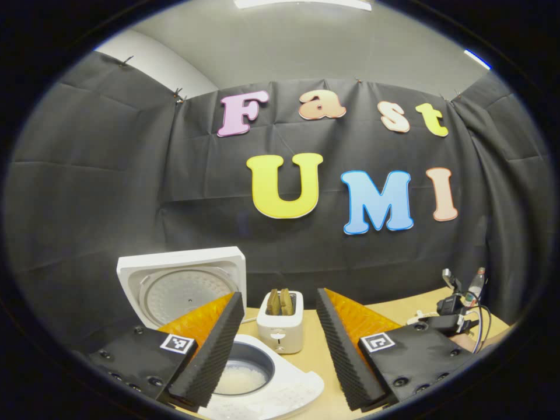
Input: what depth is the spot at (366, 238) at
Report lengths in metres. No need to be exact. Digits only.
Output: 0.79
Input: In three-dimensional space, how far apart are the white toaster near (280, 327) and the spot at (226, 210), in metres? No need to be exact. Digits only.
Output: 0.64
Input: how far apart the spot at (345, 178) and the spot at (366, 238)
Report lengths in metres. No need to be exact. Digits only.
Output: 0.33
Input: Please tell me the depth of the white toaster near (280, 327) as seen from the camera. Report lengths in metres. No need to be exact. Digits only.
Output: 0.42
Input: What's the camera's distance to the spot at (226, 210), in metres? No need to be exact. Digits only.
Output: 0.88
